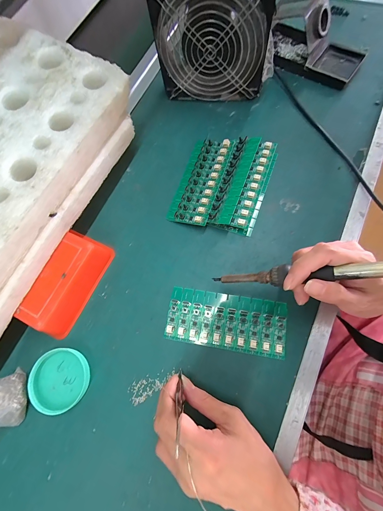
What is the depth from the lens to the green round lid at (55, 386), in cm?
27.6
